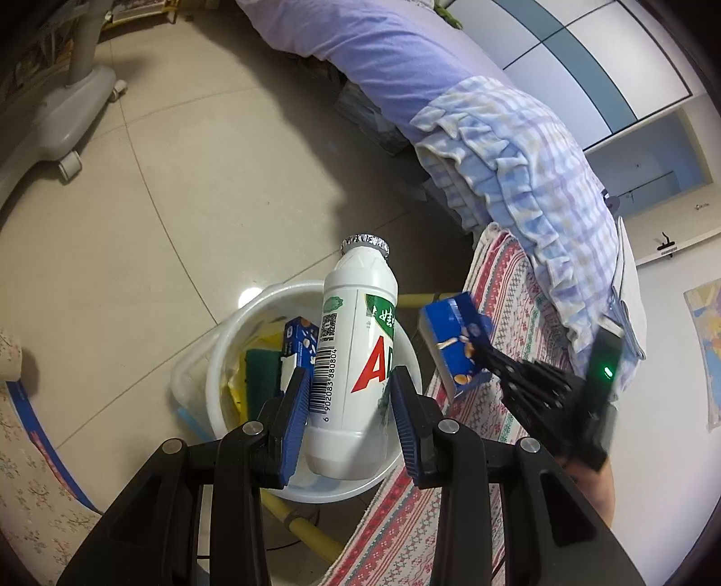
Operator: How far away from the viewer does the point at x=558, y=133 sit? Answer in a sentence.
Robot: The z-distance from the camera to the point at x=558, y=133 is 13.2 inches.
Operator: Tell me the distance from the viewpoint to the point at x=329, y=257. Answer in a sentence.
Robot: The z-distance from the camera to the point at x=329, y=257 is 24.8 inches.
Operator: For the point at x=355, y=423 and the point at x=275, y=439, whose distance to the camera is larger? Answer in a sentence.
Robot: Out of the point at x=355, y=423 and the point at x=275, y=439, the one further from the camera is the point at x=355, y=423.
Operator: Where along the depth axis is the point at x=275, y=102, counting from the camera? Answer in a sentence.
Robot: In camera coordinates, the point at x=275, y=102 has a depth of 25.9 inches.
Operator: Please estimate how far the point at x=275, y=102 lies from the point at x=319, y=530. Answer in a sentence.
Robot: A string stretched from the point at x=275, y=102 to the point at x=319, y=530 would measure 38.7 inches.
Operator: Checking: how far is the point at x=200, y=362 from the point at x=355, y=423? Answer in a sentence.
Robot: The Euclidean distance from the point at x=200, y=362 to the point at x=355, y=423 measures 12.3 inches.
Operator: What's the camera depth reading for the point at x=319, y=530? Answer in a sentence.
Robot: The camera sees the point at x=319, y=530 at a depth of 11.6 inches.
